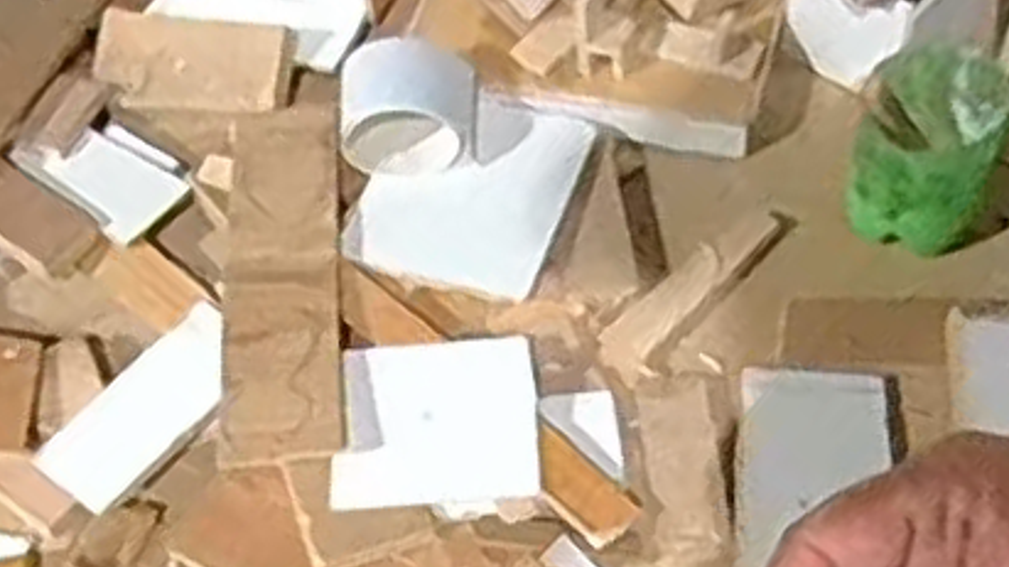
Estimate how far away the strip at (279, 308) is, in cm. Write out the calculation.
Edges: (282, 109), (279, 464)
Actual size ≈ 15.7 cm
Size in the image = √((282 − 279)² + (464 − 109)²) = 355 px
Focal length ≈ 1380 px
Distance = focal length × actual size ÷ size in the image = 1380 × 15.7 ÷ 355 = 61.0 cm
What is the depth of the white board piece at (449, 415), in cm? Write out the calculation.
Edges: (331, 463), (540, 461)
Actual size ≈ 8.5 cm
Size in the image = √((540 − 331)² + (463 − 461)²) = 209 px
Distance = focal length × actual size ÷ size in the image = 1380 × 8.5 ÷ 209 = 56.1 cm
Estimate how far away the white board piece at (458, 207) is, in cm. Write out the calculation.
Edges: (345, 252), (597, 130)
Actual size ≈ 12.7 cm
Size in the image = √((597 − 345)² + (252 − 130)²) = 280 px
Distance = focal length × actual size ÷ size in the image = 1380 × 12.7 ÷ 280 = 62.6 cm
